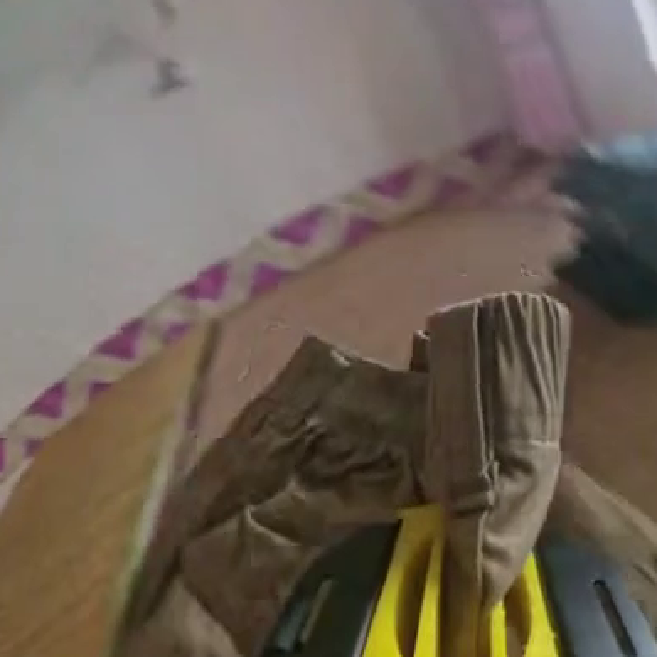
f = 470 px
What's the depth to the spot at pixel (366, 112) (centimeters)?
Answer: About 203.4 cm.
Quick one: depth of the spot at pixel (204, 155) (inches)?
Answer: About 77.8 in.
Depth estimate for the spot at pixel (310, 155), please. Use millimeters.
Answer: About 2050 mm.
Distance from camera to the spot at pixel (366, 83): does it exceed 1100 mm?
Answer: Yes.
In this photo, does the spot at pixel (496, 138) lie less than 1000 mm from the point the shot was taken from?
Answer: No.
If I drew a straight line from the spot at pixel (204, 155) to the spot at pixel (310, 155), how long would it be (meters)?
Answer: About 0.426 m.
